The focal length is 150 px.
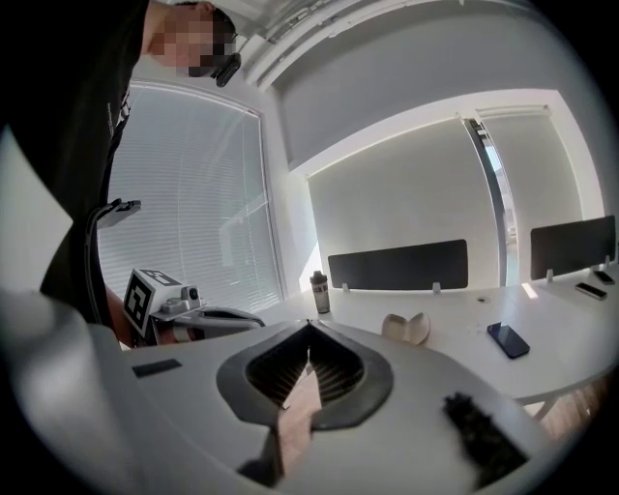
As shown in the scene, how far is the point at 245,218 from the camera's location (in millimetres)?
878

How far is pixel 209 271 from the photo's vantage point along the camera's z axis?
69.2cm

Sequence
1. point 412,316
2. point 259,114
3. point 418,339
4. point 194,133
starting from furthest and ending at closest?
point 259,114 > point 194,133 > point 412,316 > point 418,339

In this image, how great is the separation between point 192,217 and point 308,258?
86.3cm

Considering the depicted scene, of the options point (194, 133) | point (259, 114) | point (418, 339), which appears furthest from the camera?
point (259, 114)

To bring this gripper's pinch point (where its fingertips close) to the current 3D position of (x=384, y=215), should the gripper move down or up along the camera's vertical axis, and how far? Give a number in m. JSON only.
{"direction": "up", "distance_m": 0.260}

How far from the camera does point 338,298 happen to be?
0.829m

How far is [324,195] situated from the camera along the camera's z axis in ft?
3.794

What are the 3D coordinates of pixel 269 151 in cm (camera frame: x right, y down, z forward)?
(-33.8, -78.5, 104.8)

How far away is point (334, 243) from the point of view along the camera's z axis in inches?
44.69

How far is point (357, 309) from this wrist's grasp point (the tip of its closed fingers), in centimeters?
62.7

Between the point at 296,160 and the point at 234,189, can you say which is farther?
the point at 296,160

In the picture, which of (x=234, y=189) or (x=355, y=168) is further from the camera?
(x=355, y=168)

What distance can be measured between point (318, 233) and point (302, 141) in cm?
80.6

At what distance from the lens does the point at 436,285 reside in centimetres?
56.6

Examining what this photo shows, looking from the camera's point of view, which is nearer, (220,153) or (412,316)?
(412,316)

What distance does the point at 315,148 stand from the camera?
3.255ft

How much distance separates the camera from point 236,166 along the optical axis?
33.80 inches

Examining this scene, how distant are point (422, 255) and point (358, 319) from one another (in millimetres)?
434

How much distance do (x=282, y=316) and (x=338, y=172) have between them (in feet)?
3.509

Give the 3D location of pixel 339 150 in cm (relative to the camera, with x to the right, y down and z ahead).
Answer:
(21.4, -70.8, 94.4)

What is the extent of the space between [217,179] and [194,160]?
0.190m

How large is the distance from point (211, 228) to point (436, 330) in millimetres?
1100

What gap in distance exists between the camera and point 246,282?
830 mm

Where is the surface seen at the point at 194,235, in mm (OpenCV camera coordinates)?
(-616, -62, 658)

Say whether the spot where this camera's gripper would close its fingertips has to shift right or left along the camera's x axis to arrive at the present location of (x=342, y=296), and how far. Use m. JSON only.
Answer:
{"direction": "right", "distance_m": 0.200}

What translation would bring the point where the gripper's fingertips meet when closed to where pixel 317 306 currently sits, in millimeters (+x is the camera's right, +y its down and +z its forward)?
(41, 238, 569)
